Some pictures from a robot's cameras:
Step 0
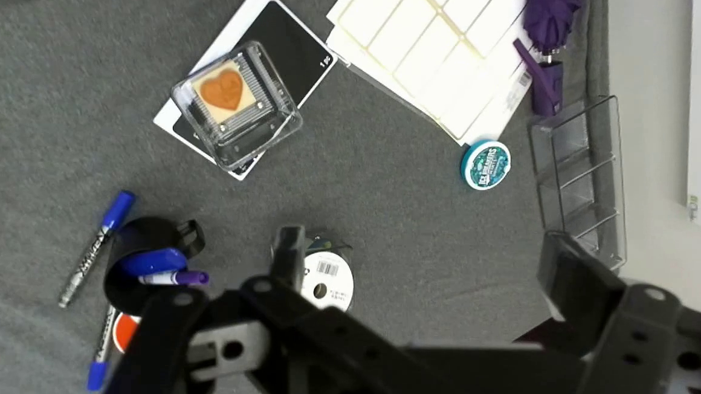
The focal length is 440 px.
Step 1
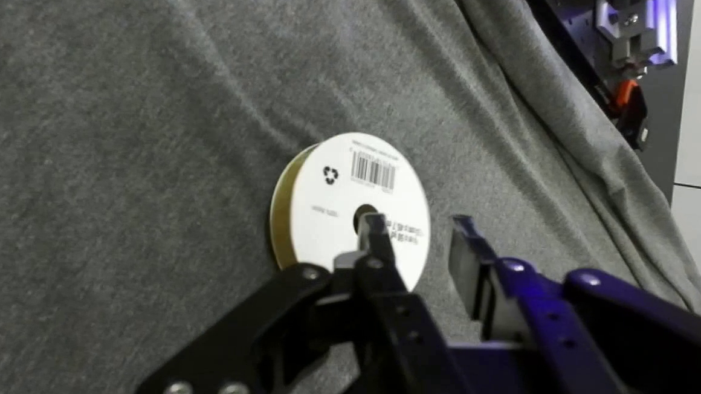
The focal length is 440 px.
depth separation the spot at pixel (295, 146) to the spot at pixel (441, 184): 67 millimeters
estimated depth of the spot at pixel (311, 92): 264 millimeters
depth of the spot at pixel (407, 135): 305 millimeters
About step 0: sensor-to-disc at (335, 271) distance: 566 millimeters
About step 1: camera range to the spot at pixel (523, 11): 357 millimeters
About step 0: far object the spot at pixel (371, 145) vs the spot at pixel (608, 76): the spot at pixel (608, 76)
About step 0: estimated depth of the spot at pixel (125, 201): 512 millimeters
